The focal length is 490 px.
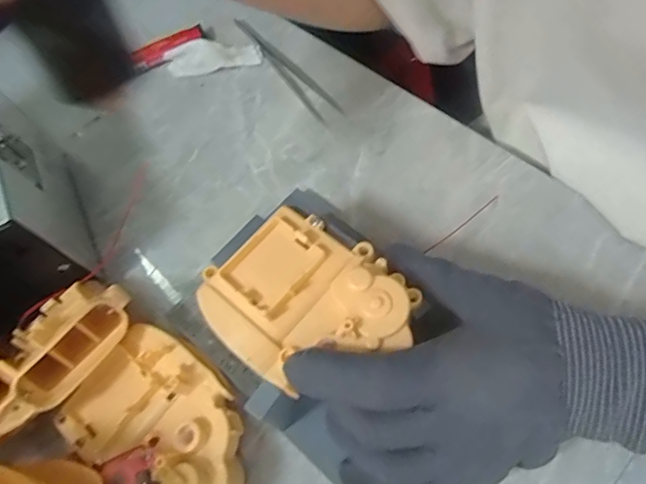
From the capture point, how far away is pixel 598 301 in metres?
0.26

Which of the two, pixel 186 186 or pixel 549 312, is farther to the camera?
pixel 186 186

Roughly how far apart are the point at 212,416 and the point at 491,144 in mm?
229

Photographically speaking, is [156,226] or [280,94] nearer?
[156,226]

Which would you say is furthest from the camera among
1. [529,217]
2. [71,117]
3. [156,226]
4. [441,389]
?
[71,117]

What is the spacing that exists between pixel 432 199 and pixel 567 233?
0.08m

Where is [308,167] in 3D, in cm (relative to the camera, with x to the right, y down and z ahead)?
(-0.9, -4.9, 32.8)

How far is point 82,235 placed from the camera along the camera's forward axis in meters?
0.32

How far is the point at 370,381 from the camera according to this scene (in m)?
0.19

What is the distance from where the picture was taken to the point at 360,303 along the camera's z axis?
0.21 m

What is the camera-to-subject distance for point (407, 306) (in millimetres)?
209

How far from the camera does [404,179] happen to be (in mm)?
309

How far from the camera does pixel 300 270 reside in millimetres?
230

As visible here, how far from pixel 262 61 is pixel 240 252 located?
19.6 cm

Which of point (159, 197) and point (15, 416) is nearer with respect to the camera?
point (15, 416)

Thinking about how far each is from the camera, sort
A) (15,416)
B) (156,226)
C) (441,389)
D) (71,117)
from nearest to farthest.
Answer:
1. (441,389)
2. (15,416)
3. (156,226)
4. (71,117)

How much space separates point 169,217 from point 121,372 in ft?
0.35

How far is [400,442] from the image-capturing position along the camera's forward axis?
0.20m

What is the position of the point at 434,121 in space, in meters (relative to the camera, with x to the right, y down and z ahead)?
(0.076, -0.082, 0.327)

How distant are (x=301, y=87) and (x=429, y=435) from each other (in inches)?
10.38

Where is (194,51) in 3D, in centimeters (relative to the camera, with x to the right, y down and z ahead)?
(-9.7, -14.5, 38.4)

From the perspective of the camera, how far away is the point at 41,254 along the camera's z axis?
291mm

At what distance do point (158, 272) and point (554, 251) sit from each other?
0.777ft
